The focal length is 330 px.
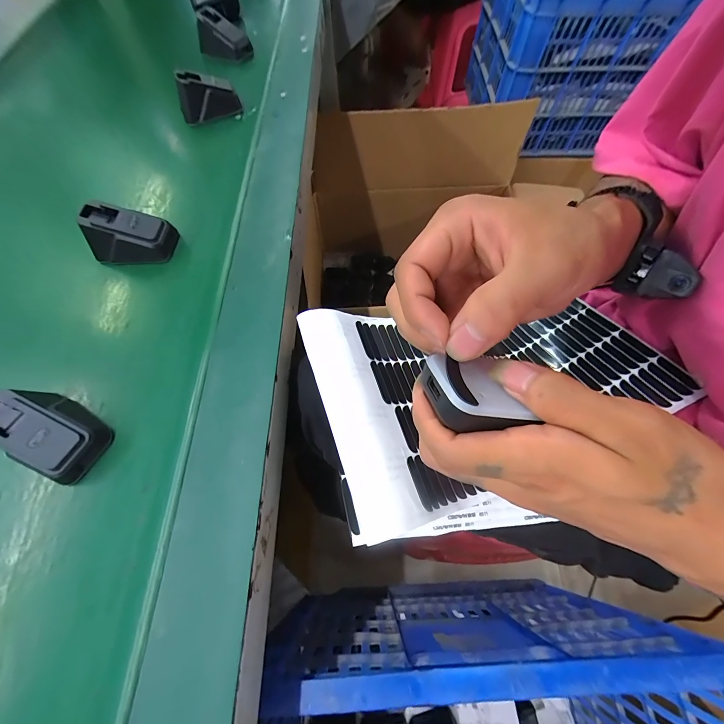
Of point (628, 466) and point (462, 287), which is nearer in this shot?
point (628, 466)

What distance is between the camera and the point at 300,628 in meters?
0.41

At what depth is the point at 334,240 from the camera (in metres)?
0.96

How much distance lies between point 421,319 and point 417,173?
77.9 cm

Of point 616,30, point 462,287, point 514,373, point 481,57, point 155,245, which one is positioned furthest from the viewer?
point 481,57

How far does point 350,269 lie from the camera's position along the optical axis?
0.96 meters

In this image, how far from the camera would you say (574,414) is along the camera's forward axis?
138 millimetres

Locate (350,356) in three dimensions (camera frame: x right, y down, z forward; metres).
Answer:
(-0.009, -0.004, 0.246)

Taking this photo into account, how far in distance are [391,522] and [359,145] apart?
748 millimetres

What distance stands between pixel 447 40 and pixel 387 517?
1.59m

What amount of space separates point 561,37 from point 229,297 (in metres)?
0.85

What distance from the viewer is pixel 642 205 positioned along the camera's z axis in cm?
23.1

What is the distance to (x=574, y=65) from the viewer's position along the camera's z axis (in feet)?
2.22

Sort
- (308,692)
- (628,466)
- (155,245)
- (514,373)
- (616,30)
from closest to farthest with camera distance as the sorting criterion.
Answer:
1. (628,466)
2. (514,373)
3. (308,692)
4. (155,245)
5. (616,30)

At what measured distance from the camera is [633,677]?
9.26 inches

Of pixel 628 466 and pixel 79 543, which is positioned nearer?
pixel 628 466

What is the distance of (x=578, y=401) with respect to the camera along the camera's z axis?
0.14 m

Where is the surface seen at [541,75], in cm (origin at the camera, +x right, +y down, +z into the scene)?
(37.8, -60.4, 69.1)

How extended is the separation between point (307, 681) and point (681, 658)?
0.28 m

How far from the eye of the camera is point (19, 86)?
2.052 ft

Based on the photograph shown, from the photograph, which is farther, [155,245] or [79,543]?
[155,245]

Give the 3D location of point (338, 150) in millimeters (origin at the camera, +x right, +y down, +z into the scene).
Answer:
(-52, -462, 716)

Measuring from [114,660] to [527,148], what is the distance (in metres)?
1.10
